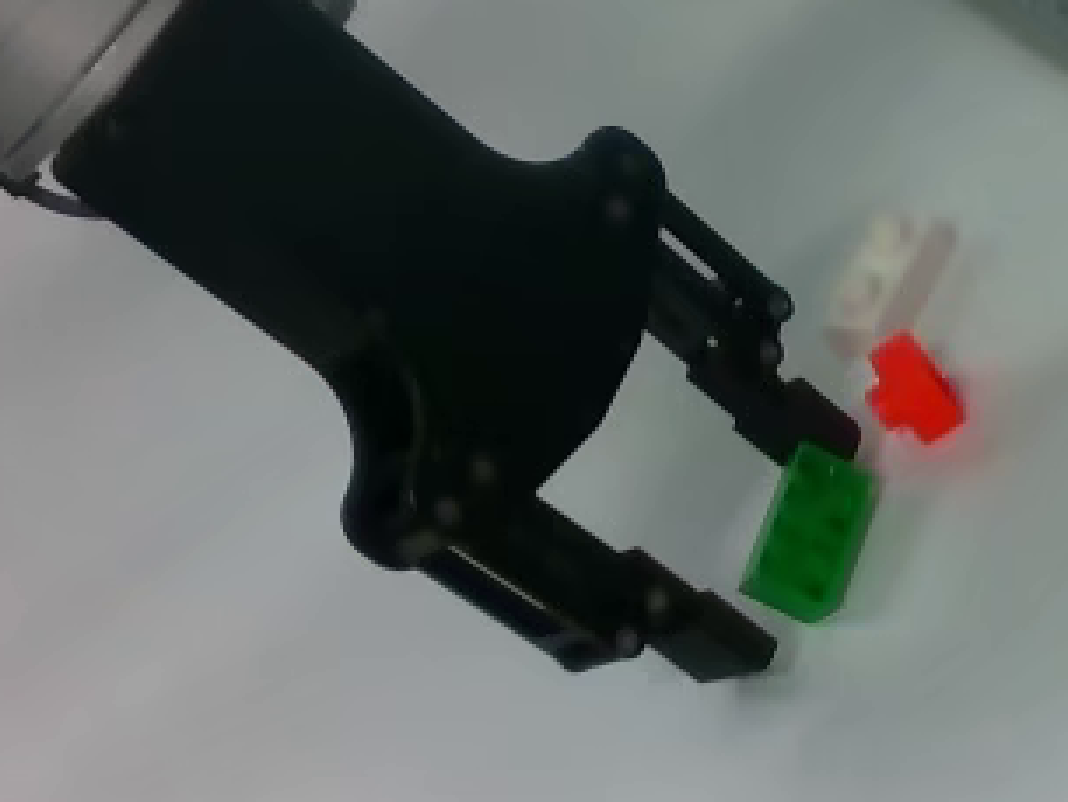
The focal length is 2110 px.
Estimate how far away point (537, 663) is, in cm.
43.2
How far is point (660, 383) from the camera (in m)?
0.472
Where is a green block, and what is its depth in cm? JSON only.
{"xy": [817, 537], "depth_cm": 39.7}
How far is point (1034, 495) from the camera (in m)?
0.388
